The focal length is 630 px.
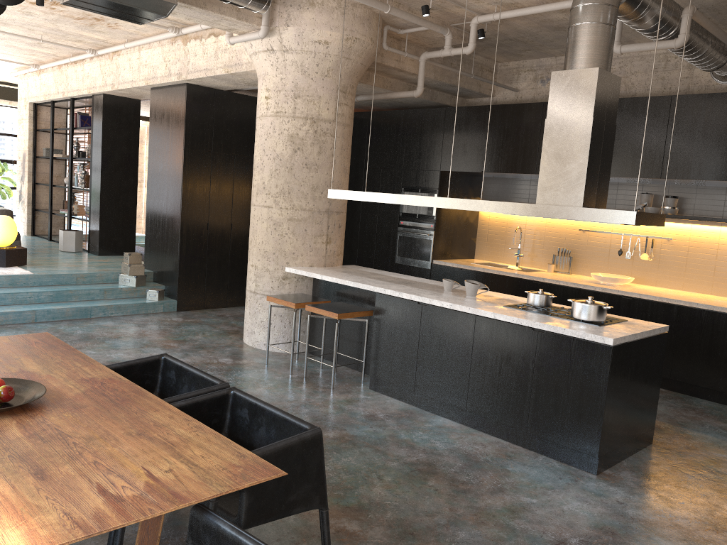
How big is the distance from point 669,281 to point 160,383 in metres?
6.15

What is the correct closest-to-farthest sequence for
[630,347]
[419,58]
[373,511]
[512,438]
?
[373,511] → [630,347] → [512,438] → [419,58]

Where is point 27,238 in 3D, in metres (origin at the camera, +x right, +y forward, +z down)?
(-6.32, 11.84, -0.63)

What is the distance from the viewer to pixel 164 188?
865cm

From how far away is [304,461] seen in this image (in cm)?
267

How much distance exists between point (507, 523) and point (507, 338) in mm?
1518

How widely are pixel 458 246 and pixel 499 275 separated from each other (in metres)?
1.27

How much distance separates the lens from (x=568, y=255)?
836 centimetres

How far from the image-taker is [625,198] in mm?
7800

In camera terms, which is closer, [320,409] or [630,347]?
[630,347]

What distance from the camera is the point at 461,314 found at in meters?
4.99

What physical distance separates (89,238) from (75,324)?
138 inches

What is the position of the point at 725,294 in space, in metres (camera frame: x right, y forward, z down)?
(4.05, 7.04, 0.24)

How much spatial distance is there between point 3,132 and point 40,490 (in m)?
15.0

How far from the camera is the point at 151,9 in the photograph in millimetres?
4933

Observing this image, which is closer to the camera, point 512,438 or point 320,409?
point 512,438

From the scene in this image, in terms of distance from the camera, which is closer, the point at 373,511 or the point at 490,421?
the point at 373,511

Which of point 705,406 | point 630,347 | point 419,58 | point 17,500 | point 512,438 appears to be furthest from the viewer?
point 419,58

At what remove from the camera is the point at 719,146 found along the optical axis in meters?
6.13

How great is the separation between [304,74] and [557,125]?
9.41 ft

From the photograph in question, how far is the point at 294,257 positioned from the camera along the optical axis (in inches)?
264

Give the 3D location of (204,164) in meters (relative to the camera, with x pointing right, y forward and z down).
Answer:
(-2.14, 8.50, -1.46)

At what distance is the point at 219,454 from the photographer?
233cm
